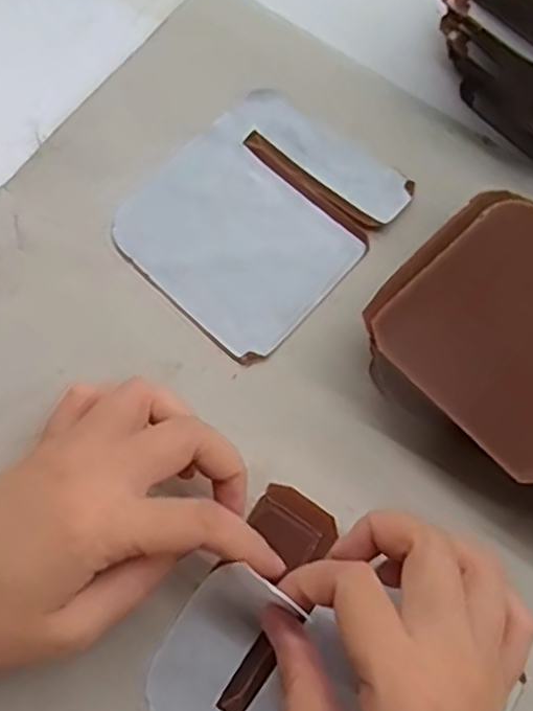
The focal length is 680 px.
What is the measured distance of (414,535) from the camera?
25.9 cm

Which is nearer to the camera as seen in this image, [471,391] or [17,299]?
[471,391]

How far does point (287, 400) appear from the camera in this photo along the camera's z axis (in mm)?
326

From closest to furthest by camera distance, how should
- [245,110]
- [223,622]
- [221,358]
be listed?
1. [223,622]
2. [221,358]
3. [245,110]

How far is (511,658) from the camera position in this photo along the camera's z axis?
0.827ft

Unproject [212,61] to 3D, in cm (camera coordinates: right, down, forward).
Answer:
(-3.0, -16.3, 36.8)

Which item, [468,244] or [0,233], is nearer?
[468,244]

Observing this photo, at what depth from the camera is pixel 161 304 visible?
0.336 meters

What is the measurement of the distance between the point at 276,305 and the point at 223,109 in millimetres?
114

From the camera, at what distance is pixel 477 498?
12.21 inches

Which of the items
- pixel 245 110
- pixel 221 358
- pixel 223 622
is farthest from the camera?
pixel 245 110

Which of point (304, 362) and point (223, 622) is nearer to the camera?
point (223, 622)

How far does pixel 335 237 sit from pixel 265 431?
10.5 cm

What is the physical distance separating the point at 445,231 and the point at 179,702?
23.3cm

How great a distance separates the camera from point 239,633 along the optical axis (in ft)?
0.956

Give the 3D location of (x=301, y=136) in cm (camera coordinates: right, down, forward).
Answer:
(1.9, -11.9, 36.3)

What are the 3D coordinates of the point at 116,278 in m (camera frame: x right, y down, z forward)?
(-0.074, -0.039, 0.339)

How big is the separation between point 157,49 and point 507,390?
26.2cm

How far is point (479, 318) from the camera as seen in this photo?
0.999 ft

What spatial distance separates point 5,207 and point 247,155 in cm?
12.6

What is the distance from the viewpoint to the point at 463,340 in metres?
0.303

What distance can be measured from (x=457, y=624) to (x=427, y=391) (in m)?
0.096

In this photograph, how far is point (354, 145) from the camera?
36.3cm
